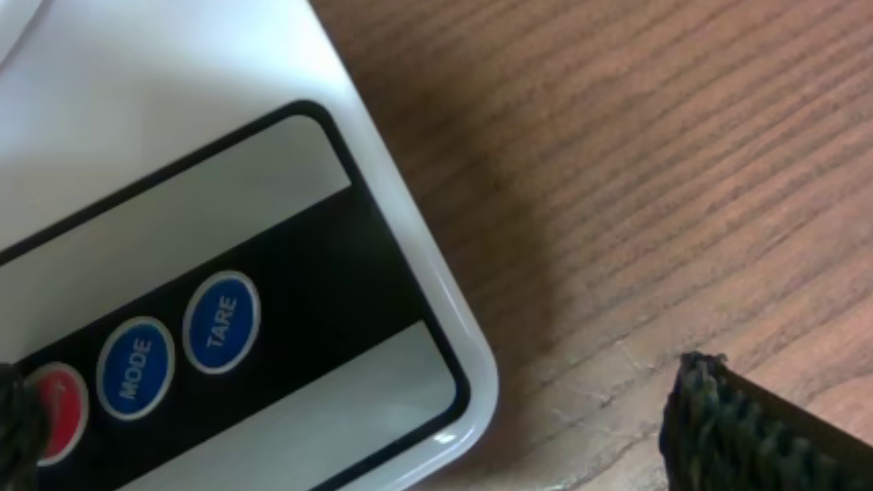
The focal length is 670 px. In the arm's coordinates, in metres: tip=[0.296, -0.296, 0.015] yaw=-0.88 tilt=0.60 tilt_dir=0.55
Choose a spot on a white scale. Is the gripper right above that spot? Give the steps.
White scale: pixel (150, 237)
Going straight down, the gripper lands at: (347, 399)
Gap right in the picture: about -0.029 m
Gap up in the picture: about 0.024 m
Picture right, in the arm's axes = (cos(yaw), sin(yaw)) = (cos(-0.88), sin(-0.88)) = (0.637, -0.771)
Picture up, in the arm's axes = (-sin(yaw), cos(yaw)) = (0.771, 0.637)
Move = gap right * picture right + gap up * picture up = -0.029 * (0.637, -0.771) + 0.024 * (0.771, 0.637) = (0.000, 0.038) m
New position = tip + move = (0.296, -0.296) + (0.000, 0.038) = (0.296, -0.258) m
Length of the move = sqrt(0.000^2 + 0.038^2) = 0.038 m
Lined up (within 0.02 m)? 0.038 >= 0.02, so no
